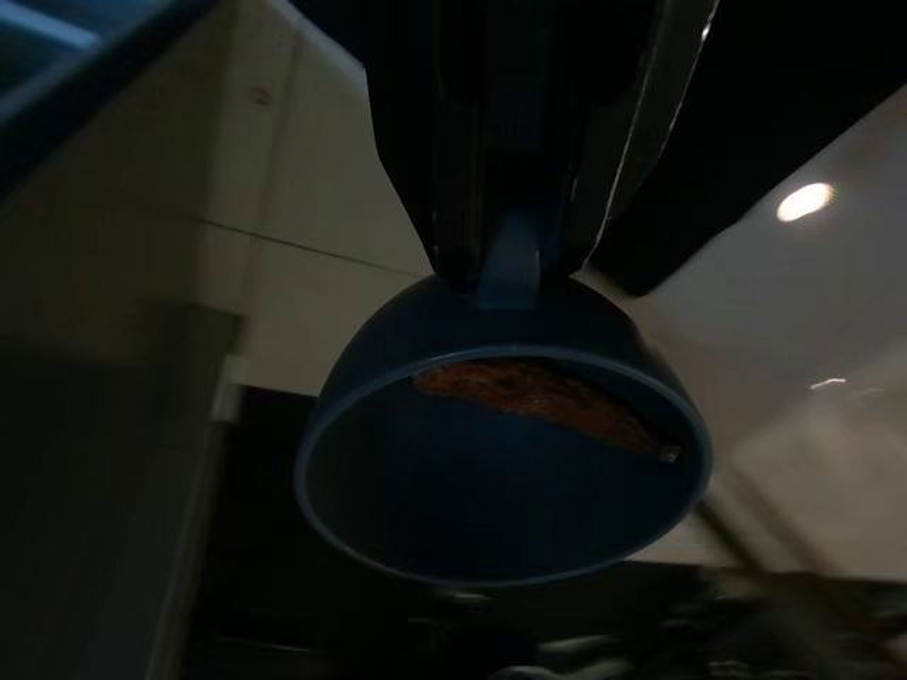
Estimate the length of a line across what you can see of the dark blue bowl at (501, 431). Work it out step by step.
True span: about 7.6 cm
Opposite edges: (308, 430), (706, 434)
Span in pixels = sqrt((706 - 308)^2 + (434 - 430)^2) = 398 px
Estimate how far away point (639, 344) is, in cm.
10.3
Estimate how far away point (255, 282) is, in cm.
87.5
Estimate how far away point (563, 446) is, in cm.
16.4
